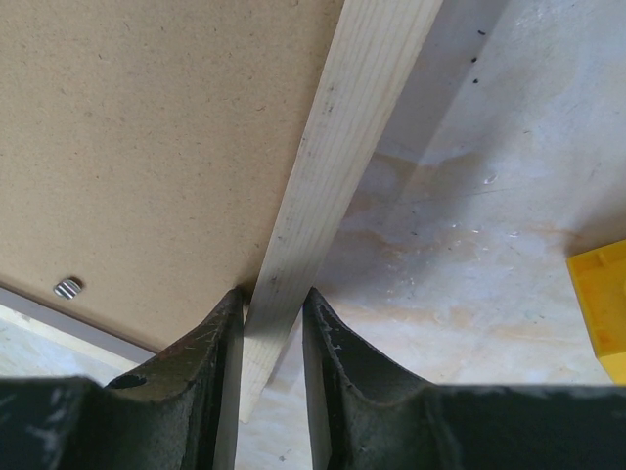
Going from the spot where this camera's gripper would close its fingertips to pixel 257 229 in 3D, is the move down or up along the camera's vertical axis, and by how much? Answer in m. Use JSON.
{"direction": "up", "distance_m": 0.023}

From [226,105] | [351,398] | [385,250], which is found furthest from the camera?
[385,250]

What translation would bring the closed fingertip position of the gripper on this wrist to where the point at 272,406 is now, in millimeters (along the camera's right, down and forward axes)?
(-8, 68, 70)

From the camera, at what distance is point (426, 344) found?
0.155 metres

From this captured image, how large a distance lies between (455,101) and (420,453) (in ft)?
0.269

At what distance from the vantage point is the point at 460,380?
0.164 m

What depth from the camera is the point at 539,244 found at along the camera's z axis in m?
0.118

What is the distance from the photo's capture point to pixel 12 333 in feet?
0.815

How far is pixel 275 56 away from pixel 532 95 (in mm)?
58

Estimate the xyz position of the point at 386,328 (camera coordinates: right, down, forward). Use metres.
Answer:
(0.027, 0.034, 0.156)

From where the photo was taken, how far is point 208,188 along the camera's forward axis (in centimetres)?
12.6

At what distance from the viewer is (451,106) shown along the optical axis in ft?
0.329

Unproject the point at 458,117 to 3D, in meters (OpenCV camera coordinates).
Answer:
(0.034, -0.027, 0.102)

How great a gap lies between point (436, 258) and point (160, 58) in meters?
0.095

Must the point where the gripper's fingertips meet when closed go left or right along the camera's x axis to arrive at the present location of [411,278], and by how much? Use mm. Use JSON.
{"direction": "right", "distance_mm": 45}

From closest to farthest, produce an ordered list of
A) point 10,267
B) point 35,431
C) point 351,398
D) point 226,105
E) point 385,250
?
point 35,431 < point 351,398 < point 226,105 < point 385,250 < point 10,267

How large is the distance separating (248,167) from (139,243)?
0.057 meters

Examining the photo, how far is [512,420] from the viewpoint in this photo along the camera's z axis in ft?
0.109

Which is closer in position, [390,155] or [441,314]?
[390,155]

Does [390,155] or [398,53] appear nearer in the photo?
[398,53]

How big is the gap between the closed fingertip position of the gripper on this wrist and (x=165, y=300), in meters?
0.049

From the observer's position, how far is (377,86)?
0.092 m

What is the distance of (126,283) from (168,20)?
105 mm

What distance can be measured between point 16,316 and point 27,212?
0.066m

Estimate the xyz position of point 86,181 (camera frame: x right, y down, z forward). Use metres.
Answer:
(-0.075, -0.018, 0.134)

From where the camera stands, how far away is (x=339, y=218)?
0.374ft

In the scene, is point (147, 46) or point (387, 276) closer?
point (147, 46)
